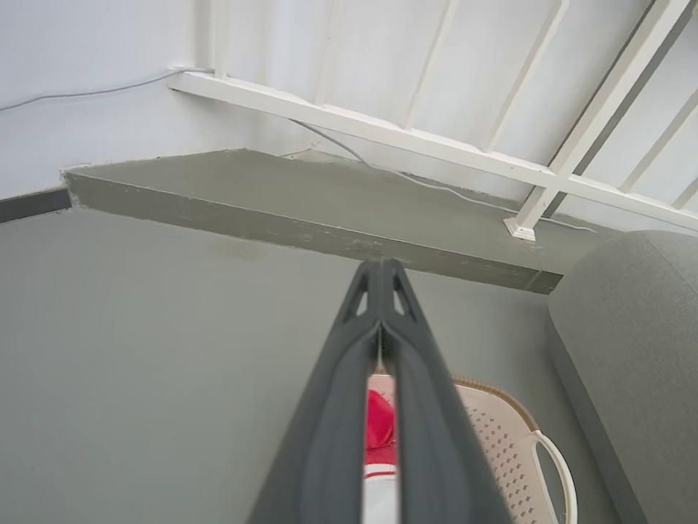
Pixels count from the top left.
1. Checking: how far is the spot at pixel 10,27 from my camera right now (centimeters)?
46.5
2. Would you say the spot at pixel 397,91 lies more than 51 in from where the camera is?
no
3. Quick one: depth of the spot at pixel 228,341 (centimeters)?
57.7
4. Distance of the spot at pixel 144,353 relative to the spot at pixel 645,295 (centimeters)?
73.2
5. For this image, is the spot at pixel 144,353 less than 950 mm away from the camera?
yes
